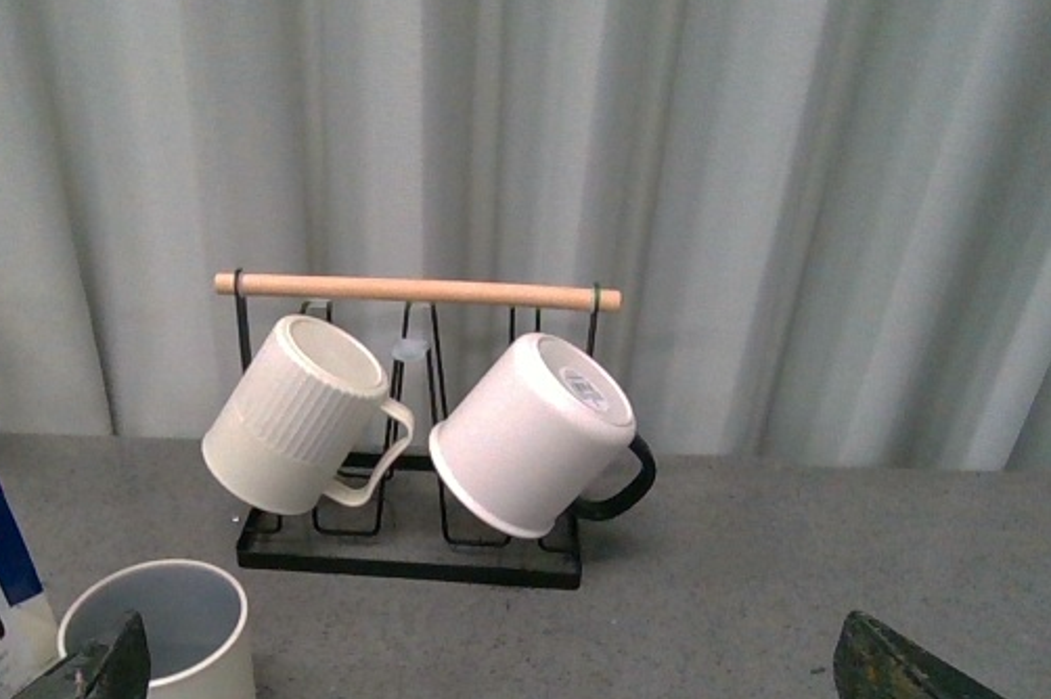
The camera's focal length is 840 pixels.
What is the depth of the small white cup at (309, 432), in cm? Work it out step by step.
Real span: about 11.5 cm
Edge pixels: (260, 507), (366, 348)
Span in pixels = sqrt((366 - 260)^2 + (507 - 348)^2) = 191 px
Distance = focal length * real span / span in pixels = 840 * 11.5 / 191 = 50.6 cm
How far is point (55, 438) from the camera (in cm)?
69.8
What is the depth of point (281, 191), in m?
0.601
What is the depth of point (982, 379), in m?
0.649
